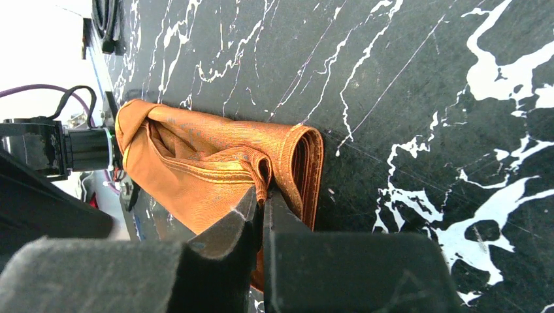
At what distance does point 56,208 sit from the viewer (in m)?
0.133

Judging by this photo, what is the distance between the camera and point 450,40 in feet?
0.286

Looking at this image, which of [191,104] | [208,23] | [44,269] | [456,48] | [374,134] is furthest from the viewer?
[191,104]

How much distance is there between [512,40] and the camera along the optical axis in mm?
76

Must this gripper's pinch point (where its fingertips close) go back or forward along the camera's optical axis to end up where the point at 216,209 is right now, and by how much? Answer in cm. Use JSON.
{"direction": "forward", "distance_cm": 1.9}

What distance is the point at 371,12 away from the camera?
106mm

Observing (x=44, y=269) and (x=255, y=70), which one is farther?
(x=255, y=70)

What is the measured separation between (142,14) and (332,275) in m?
0.354

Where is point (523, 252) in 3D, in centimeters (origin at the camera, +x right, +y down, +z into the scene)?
(6.9, 2.6, 7.8)

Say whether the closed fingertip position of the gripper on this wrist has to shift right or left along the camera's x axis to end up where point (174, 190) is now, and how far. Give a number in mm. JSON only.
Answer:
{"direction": "left", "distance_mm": 67}

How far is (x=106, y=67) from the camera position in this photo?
461 mm

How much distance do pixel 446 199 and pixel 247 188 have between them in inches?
3.65

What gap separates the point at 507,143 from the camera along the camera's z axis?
0.258ft

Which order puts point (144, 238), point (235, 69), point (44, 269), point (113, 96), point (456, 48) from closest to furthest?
point (44, 269)
point (456, 48)
point (235, 69)
point (144, 238)
point (113, 96)

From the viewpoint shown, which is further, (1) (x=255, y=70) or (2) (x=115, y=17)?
(2) (x=115, y=17)

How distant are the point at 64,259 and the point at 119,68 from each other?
43.4cm

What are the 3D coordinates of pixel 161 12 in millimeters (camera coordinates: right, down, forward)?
(-107, -136, 260)

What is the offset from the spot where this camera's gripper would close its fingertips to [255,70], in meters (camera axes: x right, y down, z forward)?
(-0.005, -0.068, 0.013)

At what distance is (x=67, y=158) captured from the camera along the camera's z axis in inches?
14.72

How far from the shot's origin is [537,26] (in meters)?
0.072

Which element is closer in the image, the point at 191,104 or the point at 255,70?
the point at 255,70

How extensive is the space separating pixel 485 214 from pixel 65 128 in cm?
47.0

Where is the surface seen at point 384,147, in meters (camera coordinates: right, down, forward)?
(0.040, -0.005, 0.107)

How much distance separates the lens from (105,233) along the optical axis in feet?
0.469

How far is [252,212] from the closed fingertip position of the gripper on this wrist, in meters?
0.044

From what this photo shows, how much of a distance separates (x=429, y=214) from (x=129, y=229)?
1.481 feet

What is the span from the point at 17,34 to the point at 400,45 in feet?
2.206
